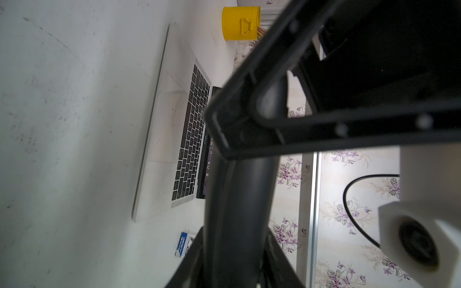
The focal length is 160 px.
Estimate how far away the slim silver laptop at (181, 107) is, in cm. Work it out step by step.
Real span ≈ 29.9 cm
Edges: (162, 212), (192, 51)
Span in pixels = sqrt((192 - 162)^2 + (212 - 51)^2) = 164 px
Depth = focal length * real span / span in pixels = 160 * 29.9 / 164 = 29.2 cm
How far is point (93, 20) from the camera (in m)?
0.156
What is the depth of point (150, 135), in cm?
24.0
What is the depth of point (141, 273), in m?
0.264
